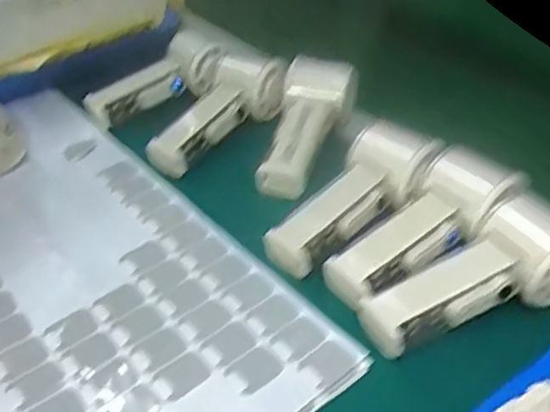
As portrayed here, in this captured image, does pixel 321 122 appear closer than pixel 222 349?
No

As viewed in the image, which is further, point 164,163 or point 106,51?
point 106,51

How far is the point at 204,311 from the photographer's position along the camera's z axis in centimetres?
41.8

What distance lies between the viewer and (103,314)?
0.417m

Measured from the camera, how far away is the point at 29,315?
43.1 centimetres

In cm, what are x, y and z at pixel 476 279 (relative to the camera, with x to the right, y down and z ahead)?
(12.8, 4.6, 39.4)

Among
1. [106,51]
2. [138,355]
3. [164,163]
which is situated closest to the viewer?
[138,355]

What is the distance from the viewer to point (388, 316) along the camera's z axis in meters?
0.385

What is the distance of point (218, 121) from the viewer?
550 mm

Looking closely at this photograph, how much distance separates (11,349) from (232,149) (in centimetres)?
25.6

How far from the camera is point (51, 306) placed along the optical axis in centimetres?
43.2

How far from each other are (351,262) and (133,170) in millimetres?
222

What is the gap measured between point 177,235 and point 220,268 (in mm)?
53

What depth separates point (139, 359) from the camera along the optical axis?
389 millimetres

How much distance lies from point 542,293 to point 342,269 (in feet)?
0.416

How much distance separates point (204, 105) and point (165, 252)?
0.514ft

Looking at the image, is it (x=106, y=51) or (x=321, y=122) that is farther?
(x=106, y=51)

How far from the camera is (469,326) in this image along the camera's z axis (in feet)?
1.316

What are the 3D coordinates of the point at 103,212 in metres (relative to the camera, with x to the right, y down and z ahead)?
(-0.141, 0.005, 0.496)

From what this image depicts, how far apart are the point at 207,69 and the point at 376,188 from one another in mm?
239

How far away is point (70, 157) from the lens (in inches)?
21.37

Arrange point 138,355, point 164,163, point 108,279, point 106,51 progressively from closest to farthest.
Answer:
point 138,355 → point 108,279 → point 164,163 → point 106,51

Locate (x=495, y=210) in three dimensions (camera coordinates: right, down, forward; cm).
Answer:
(14.8, 0.3, 41.9)
